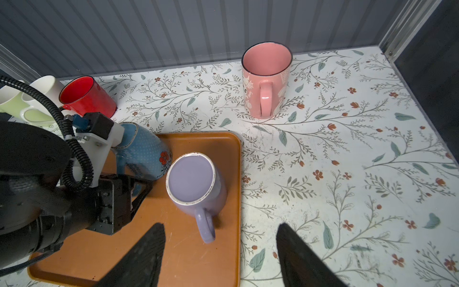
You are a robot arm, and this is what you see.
What should the robot do to move the red mug seen at (83, 98) to where the pink mug seen at (266, 59) is? Give the distances along the camera's left/right, up/down and forward/back.
A) right 41.1 cm, then up 6.0 cm, then back 5.4 cm
B) right 41.1 cm, then down 6.0 cm, then back 5.4 cm
C) left 41.1 cm, then up 6.0 cm, then back 5.4 cm
D) left 41.1 cm, then down 6.0 cm, then back 5.4 cm
A)

If the robot picked up the pink mug seen at (266, 59), which horizontal direction would it need to carry it to reach the blue mug seen at (142, 152)?
A) left
B) right
A)

Would the pink mug seen at (266, 59) be too wide to fit between fingers spread 10 cm apart?
A) Yes
B) No
B)

To reach the blue mug seen at (142, 152), which vertical direction in the picture must the pink mug seen at (266, 59) travel?
A) down
B) up
A)

